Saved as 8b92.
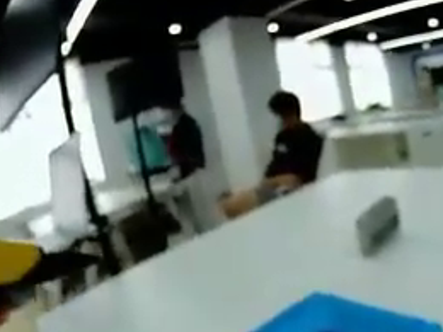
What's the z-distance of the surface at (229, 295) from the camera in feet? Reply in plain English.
The range from the camera to the surface at (229, 295) is 1.9 feet.
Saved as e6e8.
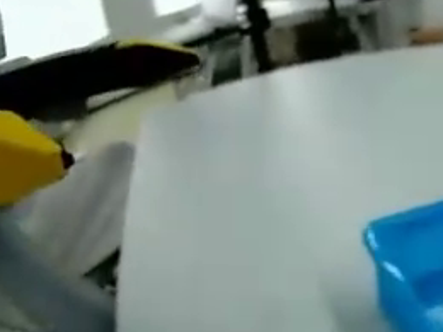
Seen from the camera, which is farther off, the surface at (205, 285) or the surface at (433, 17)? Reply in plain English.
Of the surface at (205, 285) and the surface at (433, 17), the one farther from the camera is the surface at (433, 17).
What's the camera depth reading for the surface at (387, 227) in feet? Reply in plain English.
The depth of the surface at (387, 227) is 0.6 feet.
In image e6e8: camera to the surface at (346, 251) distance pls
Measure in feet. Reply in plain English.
From where the picture was taken, the surface at (346, 251) is about 0.8 feet away.
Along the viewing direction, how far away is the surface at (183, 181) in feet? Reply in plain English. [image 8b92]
The depth of the surface at (183, 181) is 8.0 feet.
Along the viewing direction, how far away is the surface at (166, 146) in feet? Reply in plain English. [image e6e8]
The image puts the surface at (166, 146) at a depth of 1.7 feet.
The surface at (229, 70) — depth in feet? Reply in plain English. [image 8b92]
The surface at (229, 70) appears at a camera distance of 13.2 feet.
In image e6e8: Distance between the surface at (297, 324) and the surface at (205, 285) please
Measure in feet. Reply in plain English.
Between the surface at (297, 324) and the surface at (205, 285), the distance is 0.3 feet.
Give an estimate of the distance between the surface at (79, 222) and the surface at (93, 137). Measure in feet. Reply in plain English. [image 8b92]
A straight line from the surface at (79, 222) to the surface at (93, 137) would be 11.8 feet long.
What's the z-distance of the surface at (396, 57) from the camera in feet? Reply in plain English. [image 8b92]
The distance from the camera to the surface at (396, 57) is 17.9 feet.
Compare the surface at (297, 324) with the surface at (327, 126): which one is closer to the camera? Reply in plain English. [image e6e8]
Between the surface at (297, 324) and the surface at (327, 126), the lens is nearest to the surface at (297, 324).
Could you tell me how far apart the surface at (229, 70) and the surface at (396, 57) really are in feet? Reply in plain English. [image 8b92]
The direct distance between the surface at (229, 70) and the surface at (396, 57) works out to 10.6 feet.
